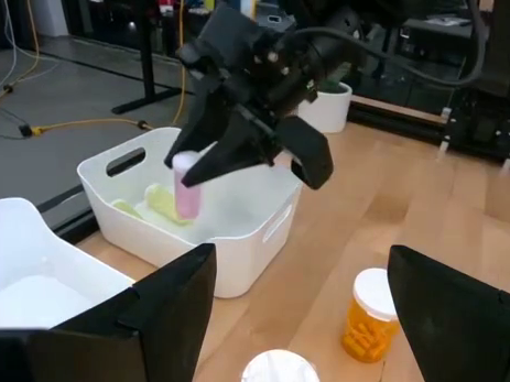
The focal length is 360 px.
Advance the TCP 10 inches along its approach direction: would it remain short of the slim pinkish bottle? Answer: No
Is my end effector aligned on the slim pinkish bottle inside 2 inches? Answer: No
